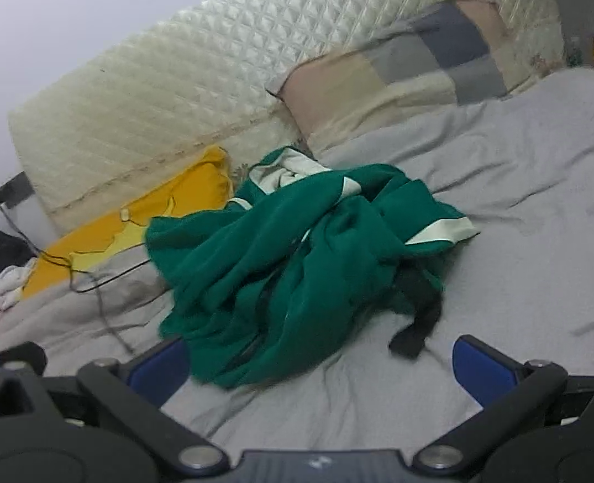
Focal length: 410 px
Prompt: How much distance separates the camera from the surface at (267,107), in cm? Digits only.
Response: 116.9

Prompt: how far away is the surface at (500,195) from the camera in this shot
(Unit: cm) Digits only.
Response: 62.1

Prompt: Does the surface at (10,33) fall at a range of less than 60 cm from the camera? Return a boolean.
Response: false

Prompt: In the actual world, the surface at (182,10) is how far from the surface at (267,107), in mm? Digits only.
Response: 415

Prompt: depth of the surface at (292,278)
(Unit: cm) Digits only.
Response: 44.4

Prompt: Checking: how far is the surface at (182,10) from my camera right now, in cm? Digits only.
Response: 106.2

